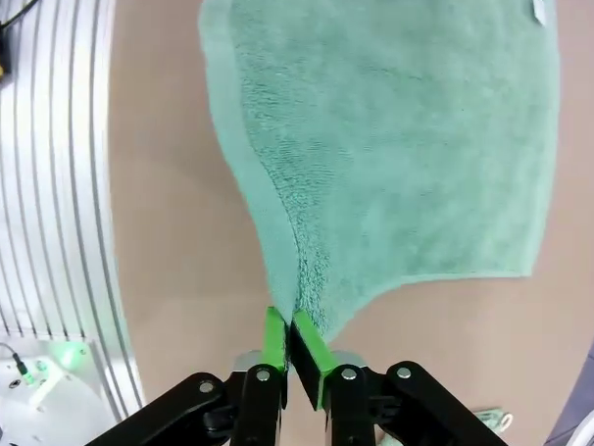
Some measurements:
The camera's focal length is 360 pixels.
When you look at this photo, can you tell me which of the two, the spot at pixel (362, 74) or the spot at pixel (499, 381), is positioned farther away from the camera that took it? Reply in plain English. Looks like the spot at pixel (499, 381).
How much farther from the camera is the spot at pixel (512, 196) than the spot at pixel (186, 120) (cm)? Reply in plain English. 4.9 centimeters.
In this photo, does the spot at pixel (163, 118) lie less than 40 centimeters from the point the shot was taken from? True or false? true
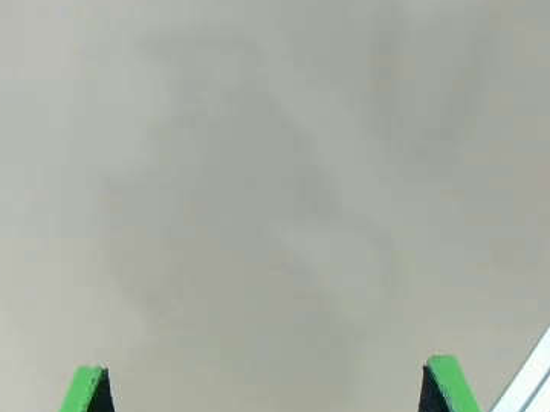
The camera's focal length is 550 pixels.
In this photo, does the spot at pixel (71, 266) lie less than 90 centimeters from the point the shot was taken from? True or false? true
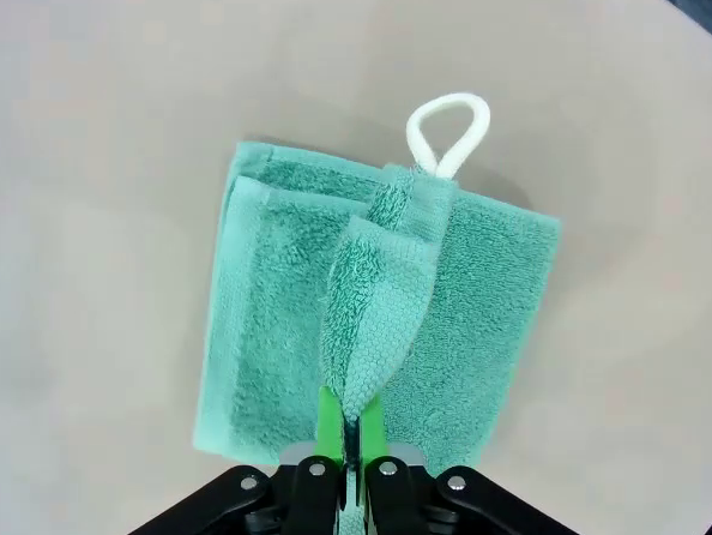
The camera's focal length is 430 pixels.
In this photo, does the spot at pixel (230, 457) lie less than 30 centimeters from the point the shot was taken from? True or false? true
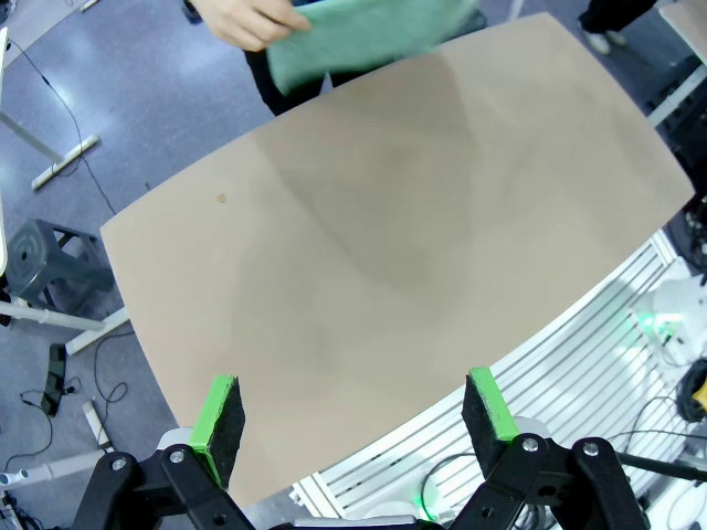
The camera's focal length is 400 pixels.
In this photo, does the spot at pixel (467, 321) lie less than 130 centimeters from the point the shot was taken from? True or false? true
